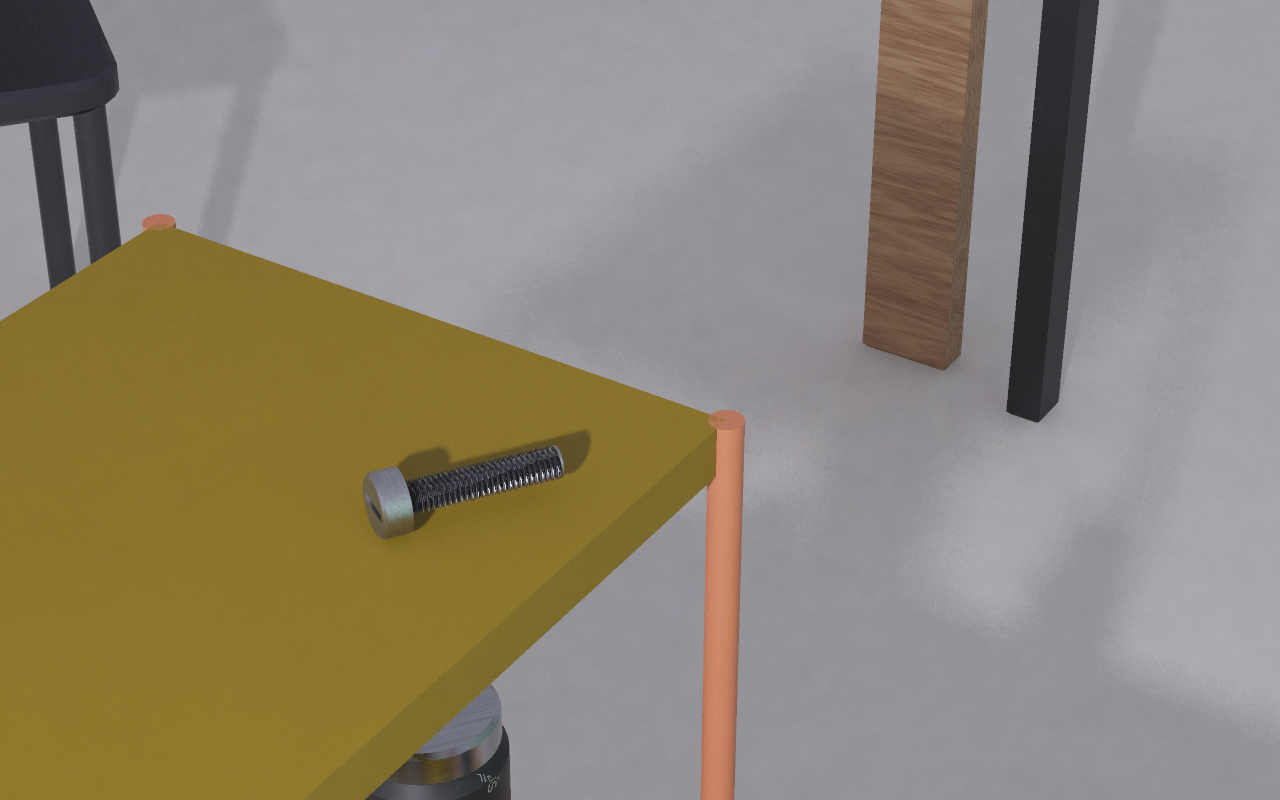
For this image, is the camera closer to point (514, 757) or not, when compared with the bolt @ (451, 487)? -> nope
Point (143, 654) and point (447, 729): which one is nearer to the camera? -> Closer: point (143, 654)
Between point (556, 774) and point (523, 588), which is at greater depth? -> Probably point (556, 774).
How far is point (585, 698) from where the picture was taken? -> It's about 2331 mm away.
What's the distance to point (309, 425) from the camera position? -> 807 mm, roughly.
